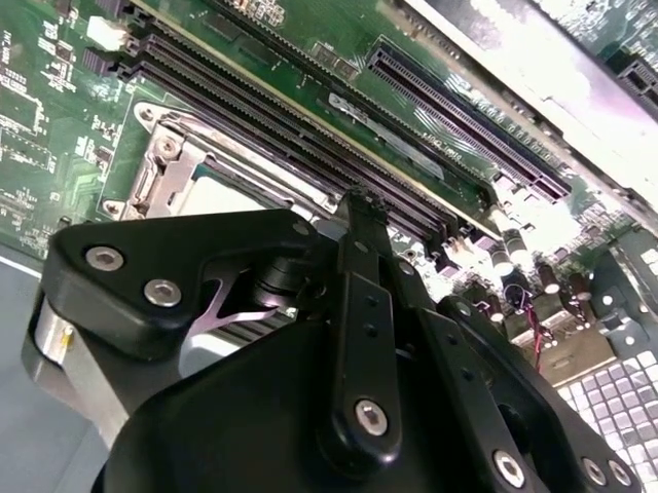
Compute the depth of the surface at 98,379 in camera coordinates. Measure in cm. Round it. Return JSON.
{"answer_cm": 7}

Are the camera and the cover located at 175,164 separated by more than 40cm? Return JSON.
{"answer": false}

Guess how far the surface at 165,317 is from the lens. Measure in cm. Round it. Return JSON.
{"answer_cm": 7}

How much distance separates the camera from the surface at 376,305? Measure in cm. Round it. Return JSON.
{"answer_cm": 9}

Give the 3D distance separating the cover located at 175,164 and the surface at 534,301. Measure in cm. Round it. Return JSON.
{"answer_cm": 18}

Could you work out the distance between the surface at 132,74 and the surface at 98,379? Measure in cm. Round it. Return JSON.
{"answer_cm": 11}

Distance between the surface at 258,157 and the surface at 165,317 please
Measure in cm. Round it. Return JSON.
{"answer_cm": 10}

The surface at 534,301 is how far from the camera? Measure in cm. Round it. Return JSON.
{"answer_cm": 20}

